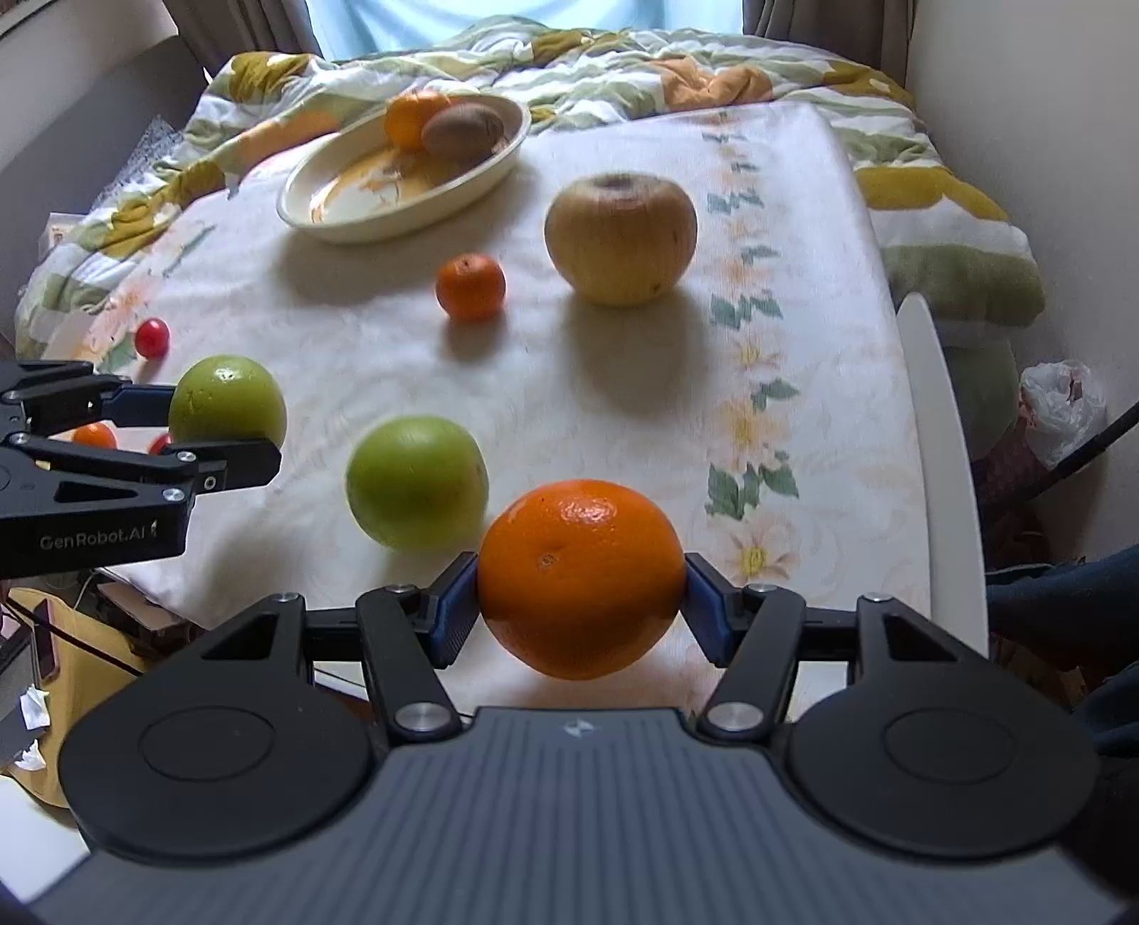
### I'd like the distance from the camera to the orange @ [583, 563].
~11.2 cm.

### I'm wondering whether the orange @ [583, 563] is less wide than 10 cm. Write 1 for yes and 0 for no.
1

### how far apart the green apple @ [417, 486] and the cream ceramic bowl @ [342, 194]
~30.3 cm.

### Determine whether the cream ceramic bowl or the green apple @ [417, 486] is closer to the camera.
The green apple.

